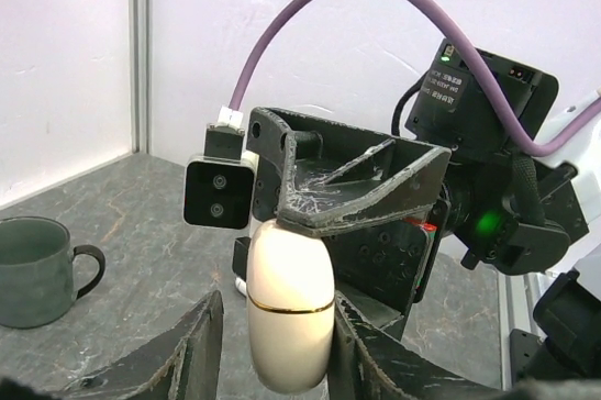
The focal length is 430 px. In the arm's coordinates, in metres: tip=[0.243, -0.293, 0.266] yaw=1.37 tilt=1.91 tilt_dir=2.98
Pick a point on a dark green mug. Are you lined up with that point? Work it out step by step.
Dark green mug: pixel (24, 248)
Where the gripper would land if it went straight down: (274, 301)
Gap right in the picture ≈ -0.252 m
Gap up in the picture ≈ 0.277 m
Picture right, in the arm's axes = (cos(yaw), sin(yaw)) = (cos(1.37), sin(1.37)) = (0.199, 0.980)
Picture up, in the arm's axes = (-sin(yaw), cos(yaw)) = (-0.980, 0.199)
Move = gap right × picture right + gap up × picture up = -0.252 × (0.199, 0.980) + 0.277 × (-0.980, 0.199) = (-0.322, -0.192) m
Goal = tip + move = (0.243, -0.293) + (-0.322, -0.192) = (-0.079, -0.485) m
Distance to move = √((-0.322)² + (-0.192)²) = 0.375 m
Lined up (within 0.02 m)? 0.375 ≥ 0.02, so no
